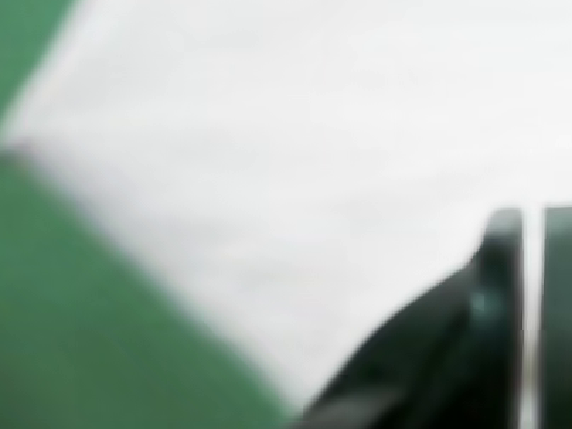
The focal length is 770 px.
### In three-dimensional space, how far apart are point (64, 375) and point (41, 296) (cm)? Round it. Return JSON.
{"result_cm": 2}

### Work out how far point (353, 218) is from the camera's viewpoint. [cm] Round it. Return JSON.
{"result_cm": 17}

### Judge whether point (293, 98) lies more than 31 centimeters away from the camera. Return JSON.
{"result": false}

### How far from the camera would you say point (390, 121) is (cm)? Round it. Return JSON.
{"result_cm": 17}

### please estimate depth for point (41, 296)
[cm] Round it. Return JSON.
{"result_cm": 23}

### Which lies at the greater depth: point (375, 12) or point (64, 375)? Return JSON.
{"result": "point (64, 375)"}

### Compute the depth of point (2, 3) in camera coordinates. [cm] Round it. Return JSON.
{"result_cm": 26}

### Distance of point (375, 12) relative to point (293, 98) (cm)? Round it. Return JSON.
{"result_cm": 3}

